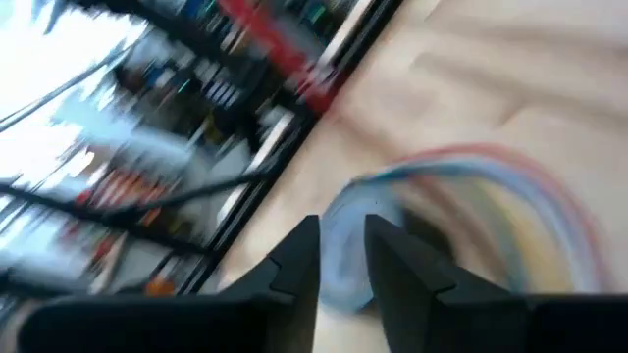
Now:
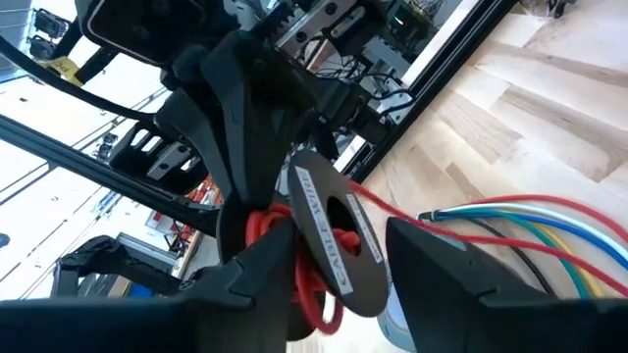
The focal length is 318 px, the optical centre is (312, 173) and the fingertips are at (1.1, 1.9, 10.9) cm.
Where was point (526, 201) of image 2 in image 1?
[449, 151]
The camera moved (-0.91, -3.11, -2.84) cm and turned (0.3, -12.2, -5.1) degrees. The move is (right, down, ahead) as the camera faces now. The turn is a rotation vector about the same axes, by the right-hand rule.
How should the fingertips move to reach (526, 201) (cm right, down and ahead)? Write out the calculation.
Same point in image 1: (449, 151)
Lens distortion: small
Without the rotation = (449, 151) rotated by (-0.3, 12.2, 5.1) degrees = (540, 167)
Parallax in y = 167 - 201 = -34 px
Pixels from centre = 167 - 173 = -6 px
Depth = (focal length · move down - pixels from centre · move ahead) / parallax = (318 · (-3.11) - (-6) · (-2.84)) / (-34) = (-988.98 - 17.04) / (-34) = -1006.02 / (-34) = 29.6 cm
Right of the camera ≈ 20.1 cm
Down from the camera ≈ 2.6 cm
From the fingertips = (right, down, depth) - fingertips = (20.1, 2.6, 29.6) - (1.1, 1.9, 10.9) = (19.0, 0.7, 18.7) cm
Between the fingers? no
